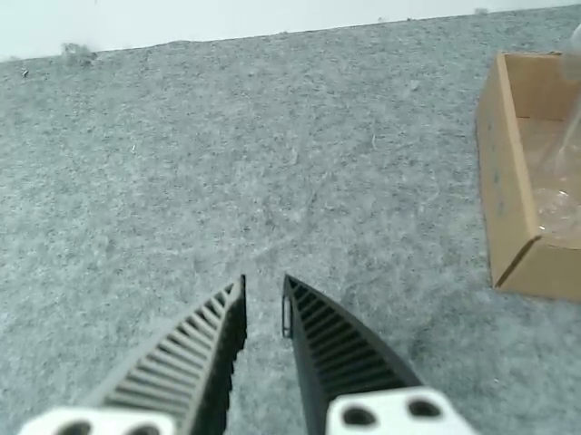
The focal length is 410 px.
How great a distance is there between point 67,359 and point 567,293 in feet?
0.932

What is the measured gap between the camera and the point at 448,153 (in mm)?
315

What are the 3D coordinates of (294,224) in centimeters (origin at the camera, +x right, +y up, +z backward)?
(0.4, -0.2, -28.4)

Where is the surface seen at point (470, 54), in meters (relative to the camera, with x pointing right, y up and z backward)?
(0.176, 0.162, -0.399)

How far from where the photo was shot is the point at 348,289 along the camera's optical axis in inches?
9.71

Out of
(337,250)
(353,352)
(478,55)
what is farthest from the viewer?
(478,55)

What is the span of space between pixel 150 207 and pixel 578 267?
26.9 cm

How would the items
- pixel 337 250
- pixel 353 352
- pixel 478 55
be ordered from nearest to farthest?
pixel 353 352
pixel 337 250
pixel 478 55

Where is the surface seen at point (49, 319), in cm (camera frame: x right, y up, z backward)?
(-15.2, -6.2, -25.9)

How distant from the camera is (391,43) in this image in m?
0.421

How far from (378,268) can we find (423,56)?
25.2cm

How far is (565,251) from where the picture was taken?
192 millimetres

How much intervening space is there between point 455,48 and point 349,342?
1.308 feet

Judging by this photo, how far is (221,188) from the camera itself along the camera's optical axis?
31.0 centimetres

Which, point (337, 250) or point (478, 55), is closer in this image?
point (337, 250)

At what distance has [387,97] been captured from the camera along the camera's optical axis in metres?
0.367

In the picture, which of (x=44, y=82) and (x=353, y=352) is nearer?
(x=353, y=352)

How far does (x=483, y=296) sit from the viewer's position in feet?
0.781

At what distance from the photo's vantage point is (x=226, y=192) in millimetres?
307

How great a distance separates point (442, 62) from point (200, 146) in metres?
0.244

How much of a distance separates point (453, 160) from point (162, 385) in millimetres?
282

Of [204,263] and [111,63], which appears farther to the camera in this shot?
[111,63]

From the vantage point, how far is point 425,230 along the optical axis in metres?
0.271
